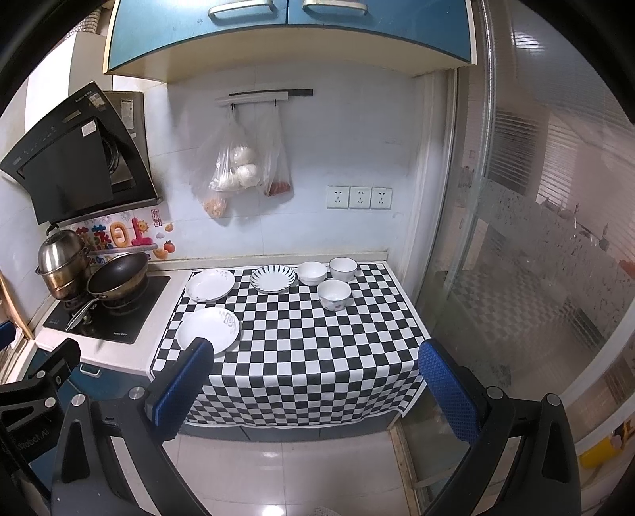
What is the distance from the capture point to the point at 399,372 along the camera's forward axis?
25.39 inches

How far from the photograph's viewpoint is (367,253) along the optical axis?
1088 millimetres

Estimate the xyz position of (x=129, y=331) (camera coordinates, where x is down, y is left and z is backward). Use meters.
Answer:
(0.234, 0.681, -0.686)

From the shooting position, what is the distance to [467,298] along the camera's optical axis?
0.689 m

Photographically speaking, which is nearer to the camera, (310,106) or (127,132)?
(127,132)

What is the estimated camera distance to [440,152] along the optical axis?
70.8 centimetres

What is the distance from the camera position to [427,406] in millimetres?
809

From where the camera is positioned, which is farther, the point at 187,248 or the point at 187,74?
the point at 187,248

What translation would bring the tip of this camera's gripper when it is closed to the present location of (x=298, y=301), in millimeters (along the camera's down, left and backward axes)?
(86, 60, -747)

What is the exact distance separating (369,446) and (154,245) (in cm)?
148.6

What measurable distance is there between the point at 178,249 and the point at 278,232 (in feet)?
1.579

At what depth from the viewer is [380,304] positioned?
863mm

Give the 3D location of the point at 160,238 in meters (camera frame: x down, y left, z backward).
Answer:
(-0.135, 0.712, -0.965)

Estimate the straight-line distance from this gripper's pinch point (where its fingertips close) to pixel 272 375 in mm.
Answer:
558

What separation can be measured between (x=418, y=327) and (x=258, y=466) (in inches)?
40.64

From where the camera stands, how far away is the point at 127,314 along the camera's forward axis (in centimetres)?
75.4

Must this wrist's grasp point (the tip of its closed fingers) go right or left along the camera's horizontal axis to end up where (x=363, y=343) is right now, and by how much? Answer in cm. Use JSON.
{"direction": "right", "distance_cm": 14.5}

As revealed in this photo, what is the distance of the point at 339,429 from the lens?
100.0 centimetres

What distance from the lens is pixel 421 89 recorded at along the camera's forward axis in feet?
2.179

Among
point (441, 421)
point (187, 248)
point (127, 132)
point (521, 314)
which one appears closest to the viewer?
point (521, 314)

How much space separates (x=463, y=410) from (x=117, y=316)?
109.3 centimetres

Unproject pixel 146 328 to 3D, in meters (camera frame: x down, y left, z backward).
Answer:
(0.219, 0.612, -0.717)

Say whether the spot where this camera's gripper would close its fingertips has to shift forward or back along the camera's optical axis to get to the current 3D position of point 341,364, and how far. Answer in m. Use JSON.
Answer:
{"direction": "forward", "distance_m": 0.518}

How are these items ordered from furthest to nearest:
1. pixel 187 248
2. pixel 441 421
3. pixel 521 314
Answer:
pixel 187 248
pixel 441 421
pixel 521 314

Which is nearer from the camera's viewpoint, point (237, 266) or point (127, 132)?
point (127, 132)

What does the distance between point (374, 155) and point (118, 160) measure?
0.992 metres

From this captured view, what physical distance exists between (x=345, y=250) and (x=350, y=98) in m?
0.641
